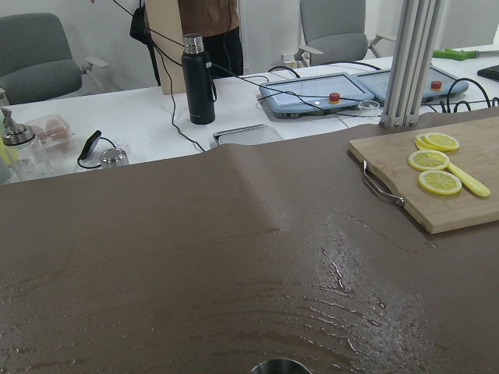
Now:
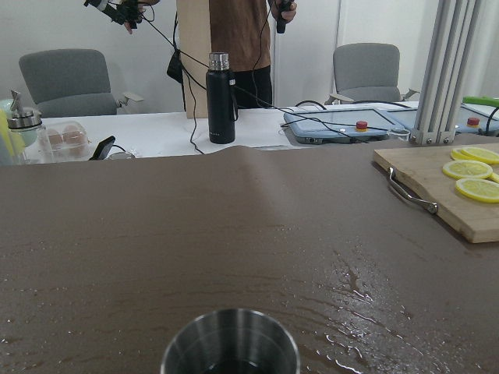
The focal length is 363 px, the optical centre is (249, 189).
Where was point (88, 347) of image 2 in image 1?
[145, 360]
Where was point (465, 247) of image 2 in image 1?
[425, 238]
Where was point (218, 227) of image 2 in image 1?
[224, 237]
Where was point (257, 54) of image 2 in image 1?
[225, 17]
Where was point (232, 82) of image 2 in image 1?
[209, 64]
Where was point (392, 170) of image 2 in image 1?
[365, 163]
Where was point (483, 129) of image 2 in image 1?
[445, 92]
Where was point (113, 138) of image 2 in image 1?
[99, 132]
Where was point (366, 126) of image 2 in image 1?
[339, 97]
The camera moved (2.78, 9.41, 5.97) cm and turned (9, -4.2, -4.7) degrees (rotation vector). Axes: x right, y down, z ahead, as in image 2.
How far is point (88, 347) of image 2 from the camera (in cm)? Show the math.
Match in image 1: (145, 360)
Lens distortion: small
Without the rotation = (145, 360) rotated by (-9, 4.2, 4.7) degrees = (148, 422)
Parallax in y = 422 − 347 = 75 px
Pixels from centre = 422 − 189 = 233 px
Depth = (focal length × move down − pixels from centre × move ahead) / parallax = (363 × 9.41 − 233 × 5.97) / 75 = (3415.83 − 1391.01) / 75 = 2024.82 / 75 = 27.0 cm
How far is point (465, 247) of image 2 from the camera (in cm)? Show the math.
Match in image 1: (425, 238)
Lens distortion: small
Without the rotation = (425, 238) rotated by (-9, 4.2, 4.7) degrees = (459, 318)
Parallax in y = 318 − 247 = 71 px
Pixels from centre = 318 − 189 = 129 px
Depth = (focal length × move down − pixels from centre × move ahead) / parallax = (363 × 9.41 − 129 × 5.97) / 71 = (3415.83 − 770.13) / 71 = 2645.7 / 71 = 37.3 cm
